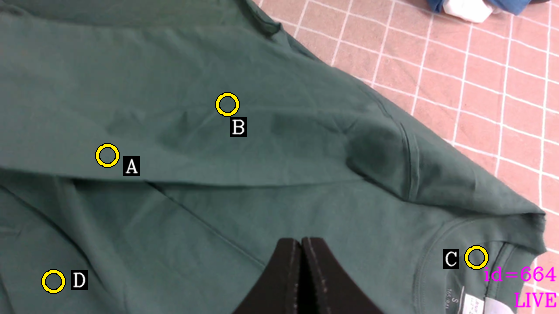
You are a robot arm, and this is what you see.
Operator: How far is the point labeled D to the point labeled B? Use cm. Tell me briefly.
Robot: I'd say 21.6 cm.
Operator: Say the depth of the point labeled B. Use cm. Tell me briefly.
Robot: About 39.8 cm.
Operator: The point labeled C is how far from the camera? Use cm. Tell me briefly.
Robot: 37.2 cm, roughly.
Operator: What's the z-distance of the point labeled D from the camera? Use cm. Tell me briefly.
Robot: I'd say 32.0 cm.
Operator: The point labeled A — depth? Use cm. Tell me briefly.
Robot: I'd estimate 36.6 cm.
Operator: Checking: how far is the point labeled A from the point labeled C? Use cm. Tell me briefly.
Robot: Looks like 35.5 cm.
